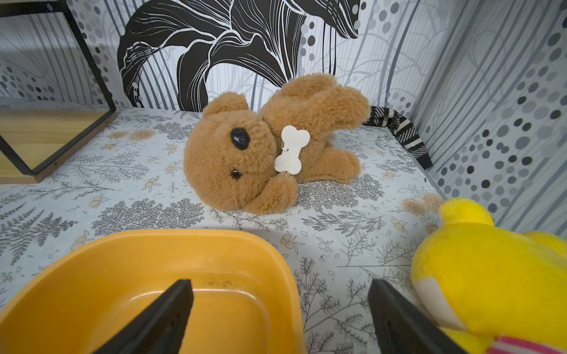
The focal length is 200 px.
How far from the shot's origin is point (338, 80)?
1.389ft

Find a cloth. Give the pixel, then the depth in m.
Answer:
[399, 129], 0.435 m

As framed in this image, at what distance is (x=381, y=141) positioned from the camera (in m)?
0.408

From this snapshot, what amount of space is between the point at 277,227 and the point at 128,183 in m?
0.217

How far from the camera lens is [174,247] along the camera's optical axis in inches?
5.91

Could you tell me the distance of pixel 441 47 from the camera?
37.8cm

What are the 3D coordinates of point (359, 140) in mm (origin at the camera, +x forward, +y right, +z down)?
(404, 160, -69)

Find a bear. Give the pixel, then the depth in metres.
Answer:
(226, 171), 0.202 metres

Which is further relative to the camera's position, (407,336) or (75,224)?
(75,224)

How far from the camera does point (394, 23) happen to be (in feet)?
1.197

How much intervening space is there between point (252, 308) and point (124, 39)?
52.3 cm

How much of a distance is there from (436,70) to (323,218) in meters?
0.364

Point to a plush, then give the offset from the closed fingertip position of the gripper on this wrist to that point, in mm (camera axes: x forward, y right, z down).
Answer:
(491, 275), offset (38, 141, 11)

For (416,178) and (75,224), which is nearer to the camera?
(75,224)

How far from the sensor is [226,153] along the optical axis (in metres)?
0.190

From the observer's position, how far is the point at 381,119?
44.5cm

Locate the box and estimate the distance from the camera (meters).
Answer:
(122,270), 0.154 meters

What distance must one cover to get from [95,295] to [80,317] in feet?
0.044

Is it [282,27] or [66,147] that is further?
[282,27]

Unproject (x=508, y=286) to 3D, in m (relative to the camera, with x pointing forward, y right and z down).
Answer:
(0.125, 0.144, 0.065)

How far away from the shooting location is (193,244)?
0.151 m
